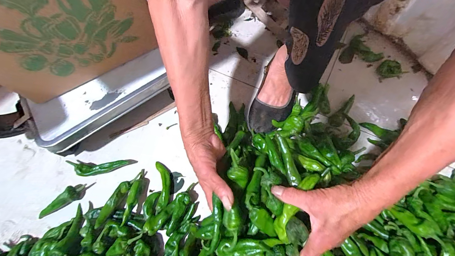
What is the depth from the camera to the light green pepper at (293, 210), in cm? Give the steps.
Edges: (315, 173), (281, 241)
Actual span parallel to the image plane ~ 11.1 cm
Span in the image = sqrt((315 - 281)**2 + (241 - 173)**2) = 76 px
Focal length ~ 200 px
Distance = focal length * actual span / span in the image = 200 * 11.1 / 76 = 29.2 cm
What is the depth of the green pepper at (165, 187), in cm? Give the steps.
Edges: (157, 161), (157, 213)
Actual span parallel to the image plane ~ 11.3 cm
Span in the image = 213 - 161 = 52 px
Distance = focal length * actual span / span in the image = 200 * 11.3 / 52 = 43.5 cm
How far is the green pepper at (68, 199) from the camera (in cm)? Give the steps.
Edges: (42, 209), (95, 183)
Actual span parallel to the image plane ~ 12.5 cm
Span in the image = sqrt((95 - 42)**2 + (209 - 183)**2) = 59 px
Distance = focal length * actual span / span in the image = 200 * 12.5 / 59 = 42.4 cm
